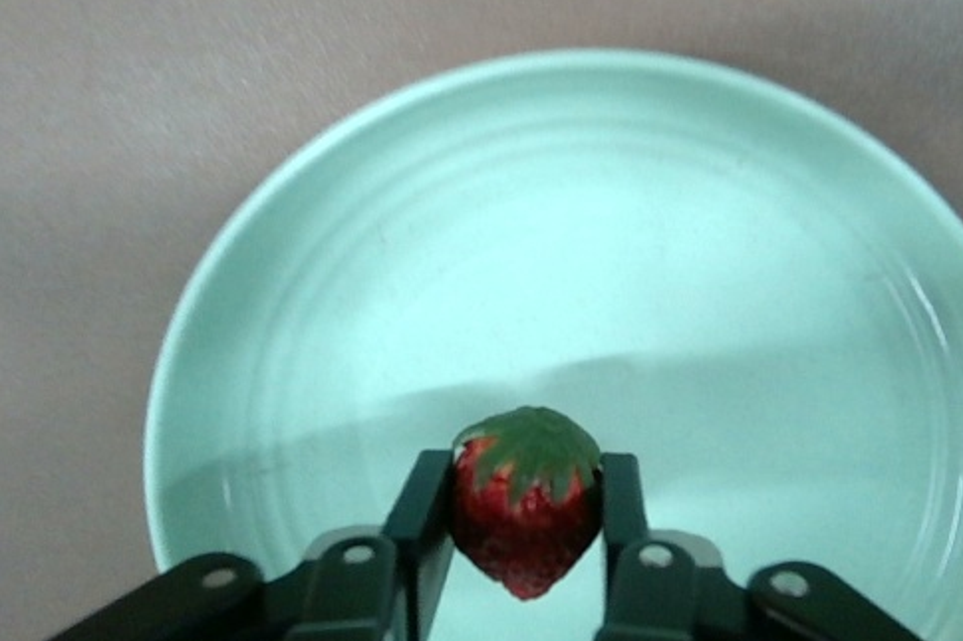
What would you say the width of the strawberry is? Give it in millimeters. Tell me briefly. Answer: Around 28 millimetres, I'd say.
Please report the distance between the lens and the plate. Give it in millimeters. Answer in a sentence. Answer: That's 179 millimetres.
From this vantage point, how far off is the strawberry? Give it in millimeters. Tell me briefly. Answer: Somewhere near 139 millimetres.
